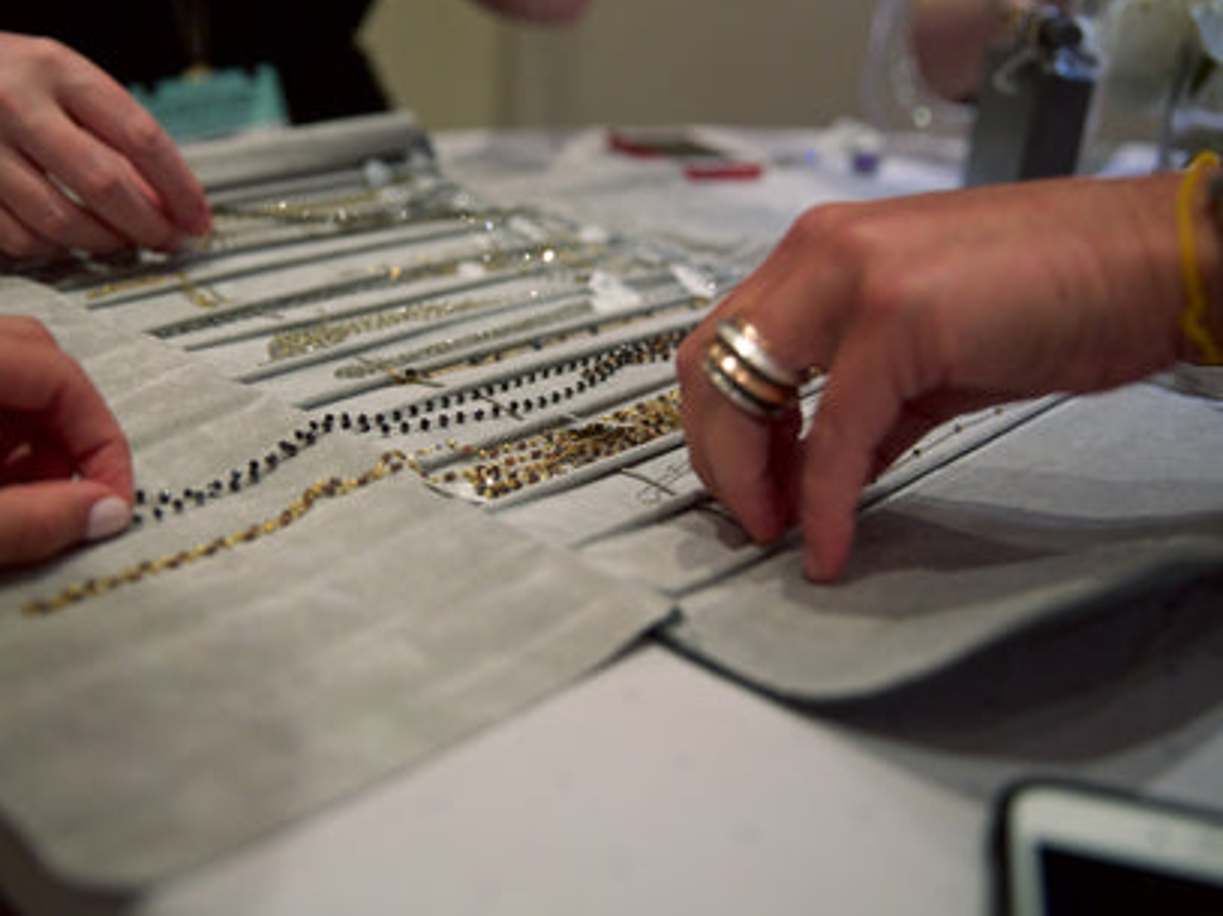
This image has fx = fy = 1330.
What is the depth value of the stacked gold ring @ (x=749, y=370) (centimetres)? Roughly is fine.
Depth: 26 cm.

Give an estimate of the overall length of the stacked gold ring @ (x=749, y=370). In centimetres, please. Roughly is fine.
Estimated 2 cm.

